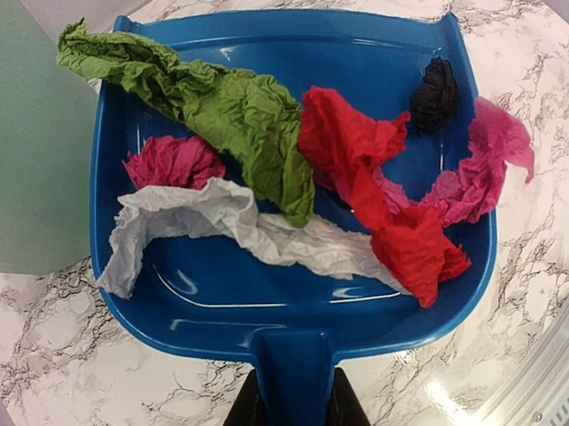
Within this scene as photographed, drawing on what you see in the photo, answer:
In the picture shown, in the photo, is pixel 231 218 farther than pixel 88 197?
No

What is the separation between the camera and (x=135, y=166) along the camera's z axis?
9.4 centimetres

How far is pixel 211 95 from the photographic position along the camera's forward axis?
9.2 centimetres

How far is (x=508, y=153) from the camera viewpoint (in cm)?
7.1

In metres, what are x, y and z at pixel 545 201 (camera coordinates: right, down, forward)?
(0.292, -0.015, 0.268)

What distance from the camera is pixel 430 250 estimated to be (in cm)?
8.0

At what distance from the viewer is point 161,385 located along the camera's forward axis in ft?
0.87

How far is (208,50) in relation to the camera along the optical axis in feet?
0.32

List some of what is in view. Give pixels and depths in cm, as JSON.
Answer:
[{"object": "blue dustpan", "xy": [270, 307], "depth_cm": 9.4}]

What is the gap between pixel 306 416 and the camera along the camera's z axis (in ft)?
0.25

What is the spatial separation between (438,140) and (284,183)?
0.183 feet

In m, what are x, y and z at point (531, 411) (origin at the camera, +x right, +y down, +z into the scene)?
(0.263, 0.212, 0.216)

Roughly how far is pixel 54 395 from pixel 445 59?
470mm

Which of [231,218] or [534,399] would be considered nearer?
[231,218]

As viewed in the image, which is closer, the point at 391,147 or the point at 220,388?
the point at 391,147

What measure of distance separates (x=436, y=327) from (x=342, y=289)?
32mm

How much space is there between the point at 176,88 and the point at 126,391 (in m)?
0.31

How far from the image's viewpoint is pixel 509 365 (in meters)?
0.23
